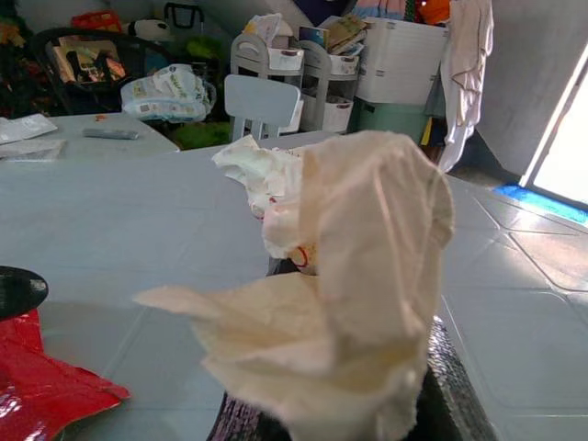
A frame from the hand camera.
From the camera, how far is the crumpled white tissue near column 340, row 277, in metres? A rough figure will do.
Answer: 0.07 metres.
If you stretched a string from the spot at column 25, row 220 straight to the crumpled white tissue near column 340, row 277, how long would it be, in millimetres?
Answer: 340 millimetres.
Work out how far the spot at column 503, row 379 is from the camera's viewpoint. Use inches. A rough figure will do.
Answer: 9 inches.
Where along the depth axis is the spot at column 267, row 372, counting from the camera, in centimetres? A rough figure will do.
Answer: 7 centimetres.
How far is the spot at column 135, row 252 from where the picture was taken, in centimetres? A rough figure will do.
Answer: 30 centimetres.
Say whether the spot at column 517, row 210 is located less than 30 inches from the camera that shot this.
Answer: Yes.
